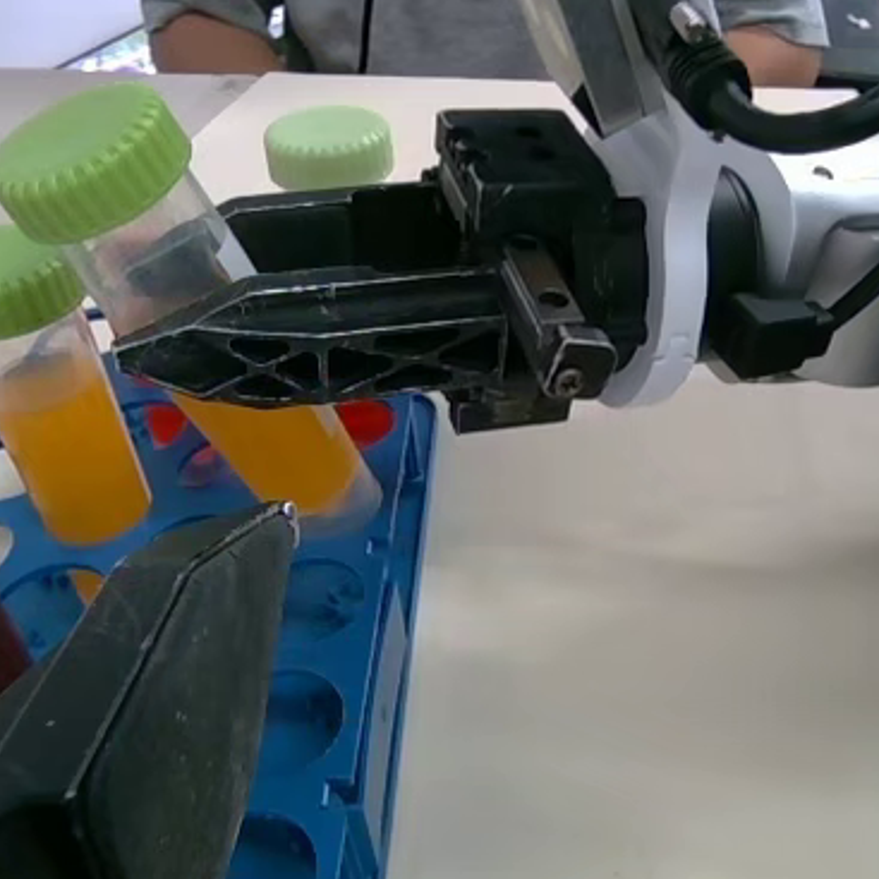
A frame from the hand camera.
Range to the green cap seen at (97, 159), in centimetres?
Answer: 16.4
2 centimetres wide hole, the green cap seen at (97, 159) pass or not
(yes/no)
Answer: no
